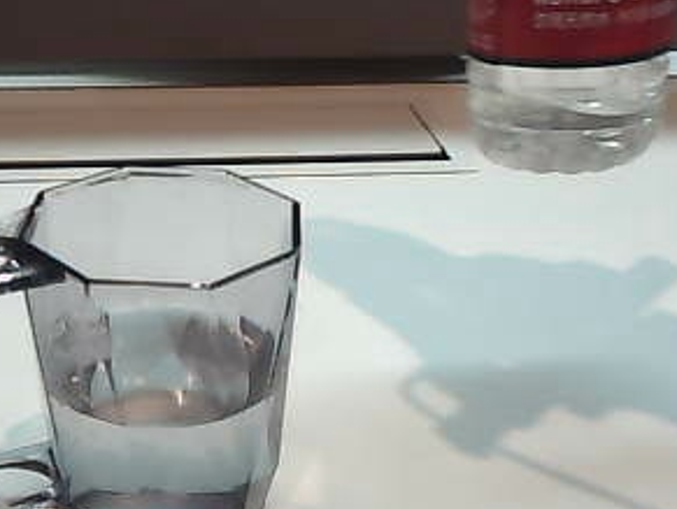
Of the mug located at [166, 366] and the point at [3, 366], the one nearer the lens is the mug located at [166, 366].
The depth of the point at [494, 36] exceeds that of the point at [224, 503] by 5 centimetres.
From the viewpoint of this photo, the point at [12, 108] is 66 centimetres away.
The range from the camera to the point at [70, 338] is 27 centimetres.
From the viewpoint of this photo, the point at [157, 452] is 29 centimetres away.
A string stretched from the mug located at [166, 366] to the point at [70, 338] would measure 3 centimetres.
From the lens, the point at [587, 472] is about 38 centimetres away.
